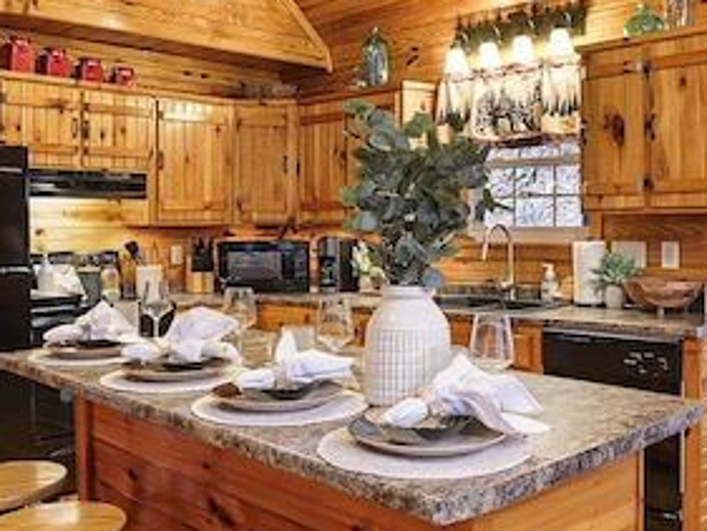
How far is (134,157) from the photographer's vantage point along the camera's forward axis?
468 cm

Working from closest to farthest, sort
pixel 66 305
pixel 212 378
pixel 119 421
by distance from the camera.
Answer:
pixel 212 378 → pixel 119 421 → pixel 66 305

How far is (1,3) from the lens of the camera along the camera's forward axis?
415 centimetres

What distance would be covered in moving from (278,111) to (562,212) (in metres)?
1.95

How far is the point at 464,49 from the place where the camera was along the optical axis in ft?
14.8

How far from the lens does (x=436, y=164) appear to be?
1.58 metres

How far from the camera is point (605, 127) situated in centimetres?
359

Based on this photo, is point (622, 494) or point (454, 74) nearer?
point (622, 494)

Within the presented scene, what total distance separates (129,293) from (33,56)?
142cm

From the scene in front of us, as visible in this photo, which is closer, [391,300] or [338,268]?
[391,300]

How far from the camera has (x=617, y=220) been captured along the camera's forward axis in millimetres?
3942

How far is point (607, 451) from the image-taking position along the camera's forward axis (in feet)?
4.63

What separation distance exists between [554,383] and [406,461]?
764mm

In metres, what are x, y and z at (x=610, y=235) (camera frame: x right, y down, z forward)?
(1.31, -0.15, 3.97)

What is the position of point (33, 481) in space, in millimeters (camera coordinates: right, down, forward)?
(-845, 577, 2250)

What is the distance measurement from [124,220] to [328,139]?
1.31m

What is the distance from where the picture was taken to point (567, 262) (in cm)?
421

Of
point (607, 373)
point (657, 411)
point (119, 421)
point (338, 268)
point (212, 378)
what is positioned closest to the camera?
point (657, 411)

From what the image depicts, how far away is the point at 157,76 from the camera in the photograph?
5128 mm

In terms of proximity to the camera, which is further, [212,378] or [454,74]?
[454,74]

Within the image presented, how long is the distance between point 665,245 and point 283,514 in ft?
8.55

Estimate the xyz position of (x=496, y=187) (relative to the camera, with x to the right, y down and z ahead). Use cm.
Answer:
(84, -45, 458)

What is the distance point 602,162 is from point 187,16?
266 cm
